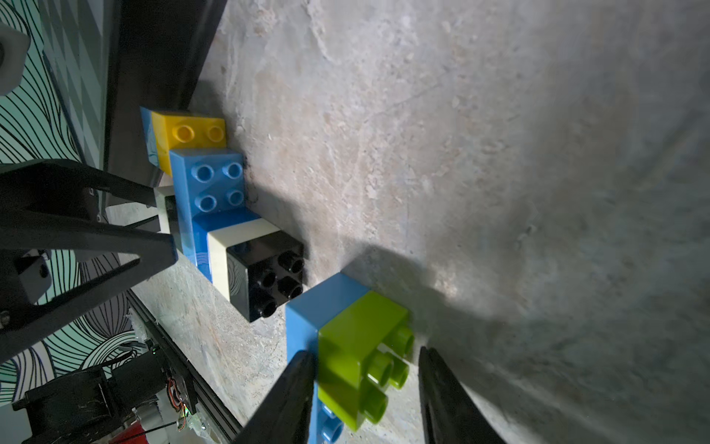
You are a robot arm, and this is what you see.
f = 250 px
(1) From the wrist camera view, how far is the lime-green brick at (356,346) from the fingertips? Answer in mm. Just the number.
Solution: 16
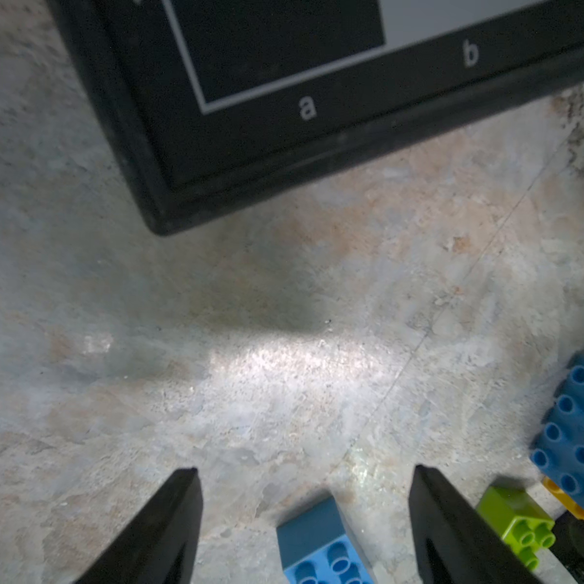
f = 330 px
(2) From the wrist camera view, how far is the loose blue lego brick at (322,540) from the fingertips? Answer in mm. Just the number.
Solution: 69
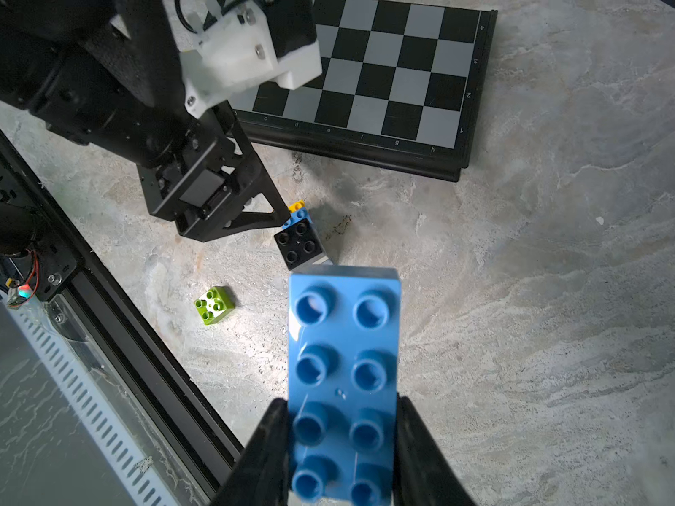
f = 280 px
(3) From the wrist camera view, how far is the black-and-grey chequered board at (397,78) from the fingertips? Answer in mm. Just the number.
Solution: 328
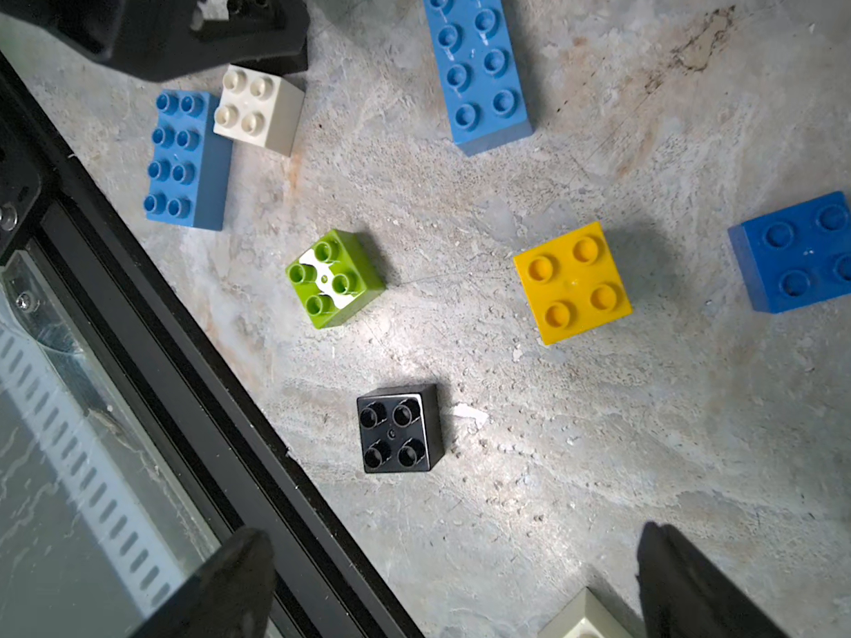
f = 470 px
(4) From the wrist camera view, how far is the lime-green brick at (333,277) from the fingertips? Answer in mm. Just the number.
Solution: 129
